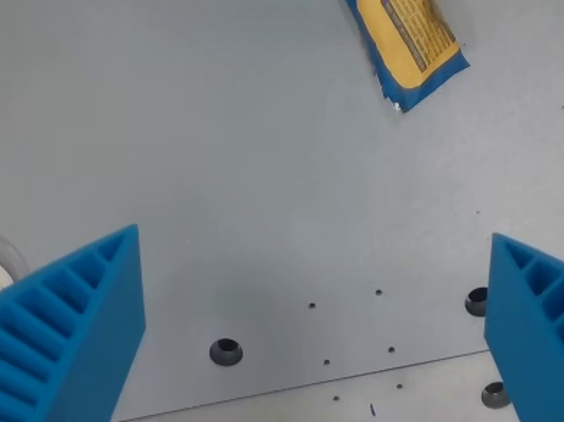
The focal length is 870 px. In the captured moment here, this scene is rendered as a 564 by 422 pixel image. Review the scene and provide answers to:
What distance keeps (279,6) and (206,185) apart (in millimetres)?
95

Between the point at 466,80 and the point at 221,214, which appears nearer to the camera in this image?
the point at 466,80

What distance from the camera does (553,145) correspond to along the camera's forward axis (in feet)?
1.40

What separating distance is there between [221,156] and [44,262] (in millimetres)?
111

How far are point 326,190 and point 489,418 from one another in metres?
0.17

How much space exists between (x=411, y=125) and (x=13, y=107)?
0.625 ft

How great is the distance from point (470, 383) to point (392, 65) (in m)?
0.19

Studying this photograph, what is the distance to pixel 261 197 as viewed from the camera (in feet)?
1.45

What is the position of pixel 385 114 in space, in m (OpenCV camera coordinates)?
(0.050, -0.046, 0.423)

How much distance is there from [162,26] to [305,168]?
9.5 centimetres

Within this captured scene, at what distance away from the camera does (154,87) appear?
422 mm

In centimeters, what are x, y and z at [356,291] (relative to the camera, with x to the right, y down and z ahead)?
(3.9, 4.3, 46.0)

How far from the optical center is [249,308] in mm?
466

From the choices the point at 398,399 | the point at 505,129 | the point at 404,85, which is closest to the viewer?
the point at 404,85

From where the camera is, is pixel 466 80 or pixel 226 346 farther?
pixel 226 346

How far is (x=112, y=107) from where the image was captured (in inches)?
16.78

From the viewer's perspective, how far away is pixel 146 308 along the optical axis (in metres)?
0.47

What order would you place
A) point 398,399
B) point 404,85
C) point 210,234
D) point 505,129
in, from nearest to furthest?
1. point 404,85
2. point 505,129
3. point 210,234
4. point 398,399

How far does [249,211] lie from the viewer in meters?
0.45

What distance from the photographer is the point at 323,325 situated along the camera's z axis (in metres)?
0.47

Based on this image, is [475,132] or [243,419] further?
[243,419]

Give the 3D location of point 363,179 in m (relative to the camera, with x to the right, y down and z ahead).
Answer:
(0.041, -0.016, 0.436)

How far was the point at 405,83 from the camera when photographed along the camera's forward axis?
15.38 inches
